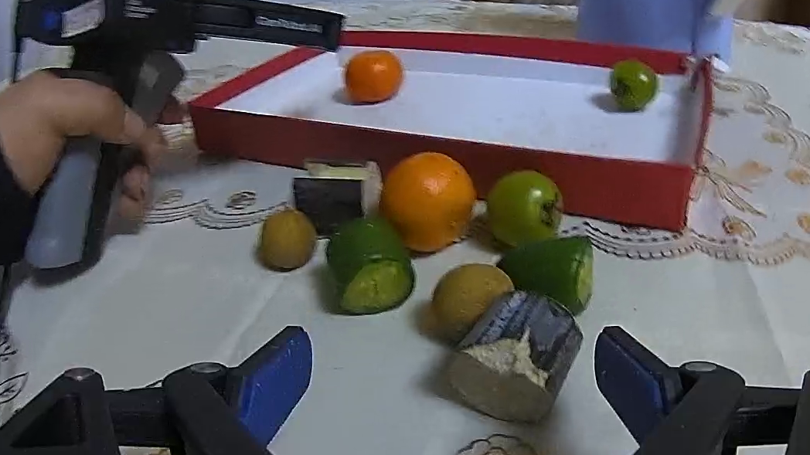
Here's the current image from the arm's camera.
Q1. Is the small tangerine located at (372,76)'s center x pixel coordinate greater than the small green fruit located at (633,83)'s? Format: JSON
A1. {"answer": "no"}

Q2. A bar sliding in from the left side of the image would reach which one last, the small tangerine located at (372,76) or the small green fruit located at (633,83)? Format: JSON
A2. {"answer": "the small green fruit"}

